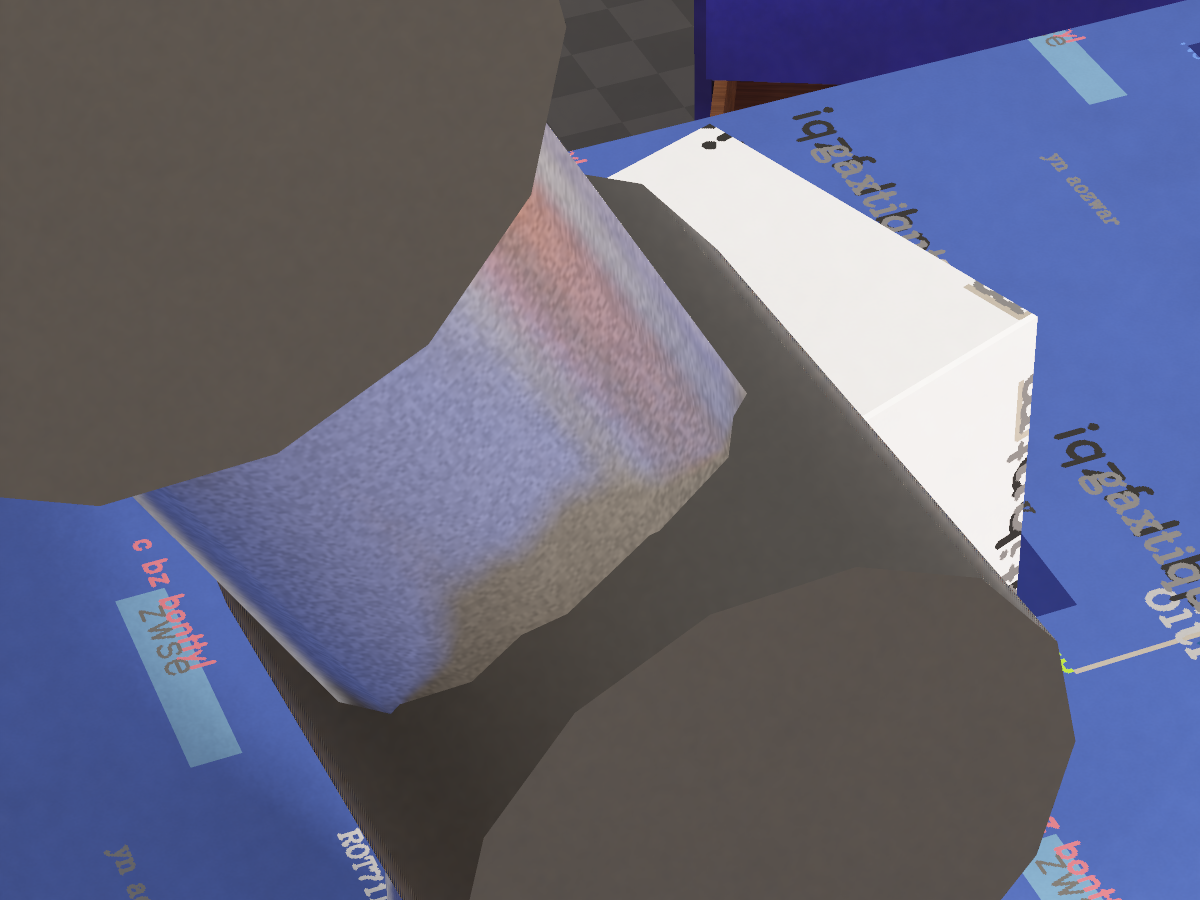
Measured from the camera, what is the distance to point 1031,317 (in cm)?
66.8

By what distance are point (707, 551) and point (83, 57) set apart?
0.466 ft

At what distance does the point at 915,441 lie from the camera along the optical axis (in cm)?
66.0

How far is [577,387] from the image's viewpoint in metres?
0.478

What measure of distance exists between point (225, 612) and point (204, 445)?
413 millimetres

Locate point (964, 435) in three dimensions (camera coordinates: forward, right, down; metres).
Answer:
(0.671, 0.070, -0.003)

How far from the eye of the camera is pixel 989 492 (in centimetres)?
68.7

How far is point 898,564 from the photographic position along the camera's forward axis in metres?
0.496

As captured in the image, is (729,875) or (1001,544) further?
(1001,544)

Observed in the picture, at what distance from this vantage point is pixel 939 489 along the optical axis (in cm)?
67.4

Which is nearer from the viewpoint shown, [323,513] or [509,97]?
[509,97]

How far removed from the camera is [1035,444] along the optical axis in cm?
87.8

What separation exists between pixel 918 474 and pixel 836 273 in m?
0.044

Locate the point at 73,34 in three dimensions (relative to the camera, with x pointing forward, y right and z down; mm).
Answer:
(383, -58, -46)

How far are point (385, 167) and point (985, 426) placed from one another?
0.924 feet

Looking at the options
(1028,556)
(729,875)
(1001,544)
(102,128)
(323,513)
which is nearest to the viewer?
(102,128)

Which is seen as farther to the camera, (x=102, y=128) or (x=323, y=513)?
(x=323, y=513)

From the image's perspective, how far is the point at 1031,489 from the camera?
0.864m

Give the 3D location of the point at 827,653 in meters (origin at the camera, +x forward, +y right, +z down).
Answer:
(0.498, 0.033, 0.029)

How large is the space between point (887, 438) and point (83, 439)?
0.263 meters

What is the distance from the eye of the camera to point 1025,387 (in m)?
0.678

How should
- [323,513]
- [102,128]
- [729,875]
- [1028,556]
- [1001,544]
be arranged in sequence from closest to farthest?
[102,128], [323,513], [729,875], [1001,544], [1028,556]

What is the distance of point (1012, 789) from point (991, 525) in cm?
16.3
